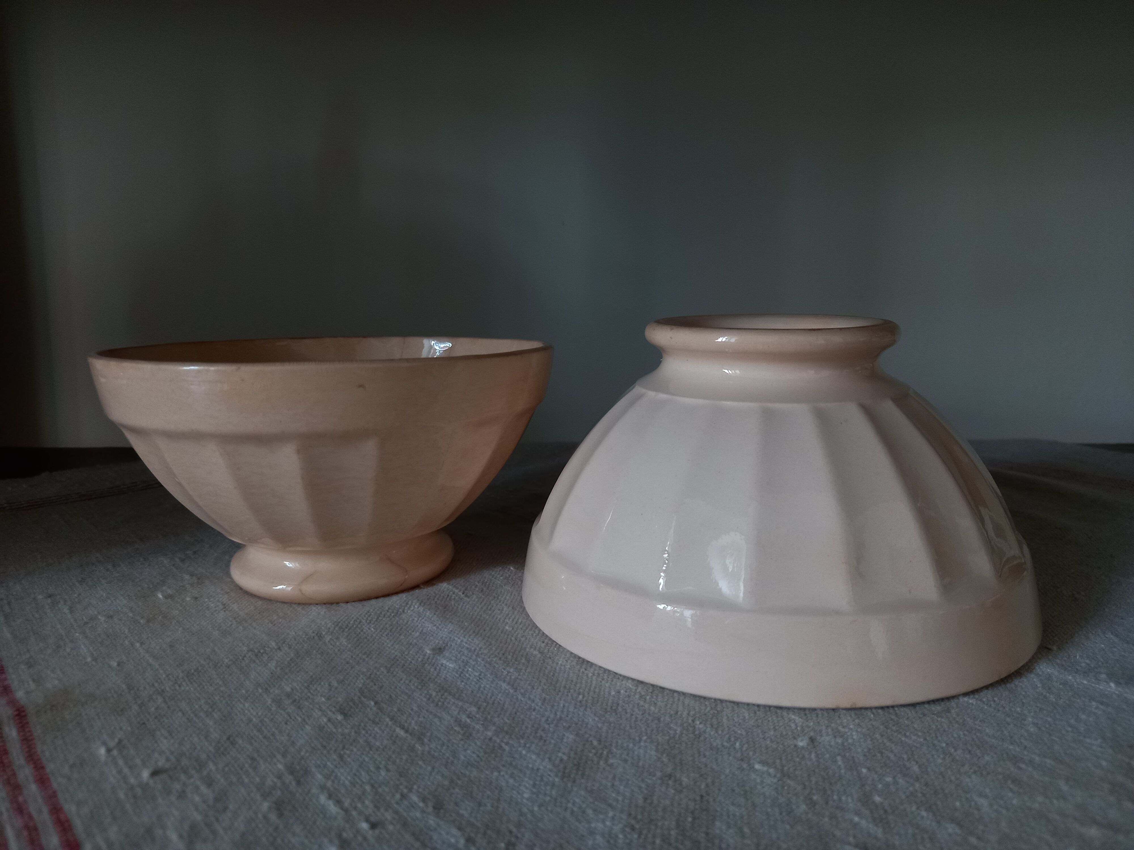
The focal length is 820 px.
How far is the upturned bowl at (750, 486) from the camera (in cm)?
23.5
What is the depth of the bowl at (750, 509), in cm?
23.5
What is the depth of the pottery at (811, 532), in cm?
23.5
